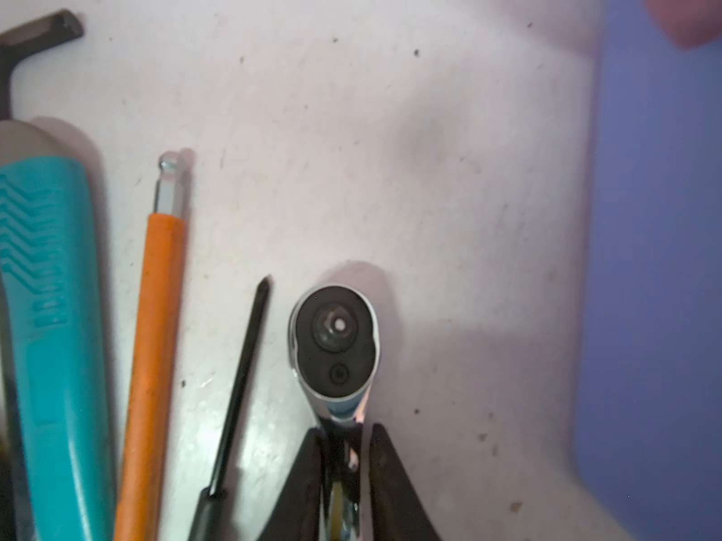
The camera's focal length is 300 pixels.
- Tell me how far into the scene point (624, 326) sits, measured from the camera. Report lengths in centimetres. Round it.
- 9 cm
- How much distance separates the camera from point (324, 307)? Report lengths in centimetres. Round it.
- 9 cm
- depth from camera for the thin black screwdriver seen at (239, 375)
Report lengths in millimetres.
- 99 mm
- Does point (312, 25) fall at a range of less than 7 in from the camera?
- Yes
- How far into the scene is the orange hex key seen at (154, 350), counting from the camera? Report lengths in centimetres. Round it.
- 10 cm
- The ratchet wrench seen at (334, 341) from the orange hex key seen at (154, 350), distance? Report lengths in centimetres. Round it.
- 6 cm
